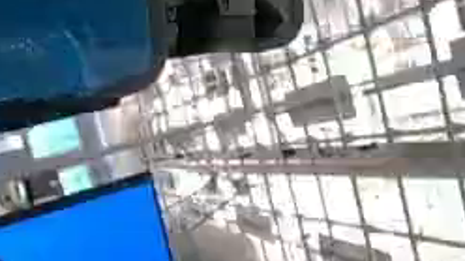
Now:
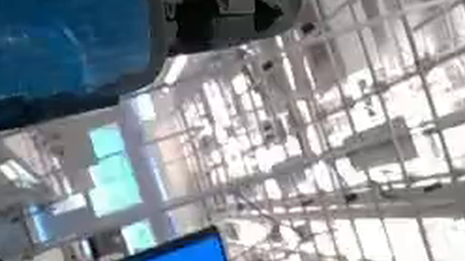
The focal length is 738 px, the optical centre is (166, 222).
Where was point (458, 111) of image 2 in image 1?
[398, 73]
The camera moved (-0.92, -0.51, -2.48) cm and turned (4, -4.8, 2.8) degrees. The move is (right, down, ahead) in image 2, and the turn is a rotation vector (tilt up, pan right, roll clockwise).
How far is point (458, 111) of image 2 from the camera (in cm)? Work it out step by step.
Same point in image 1: (398, 73)
Lens distortion: small
Without the rotation = (398, 73) rotated by (-4, 4.8, -2.8) degrees = (458, 110)
Shift in y = 110 - 111 = -1 px, too small to triangulate
Depth by eye ≈ 395.6 cm
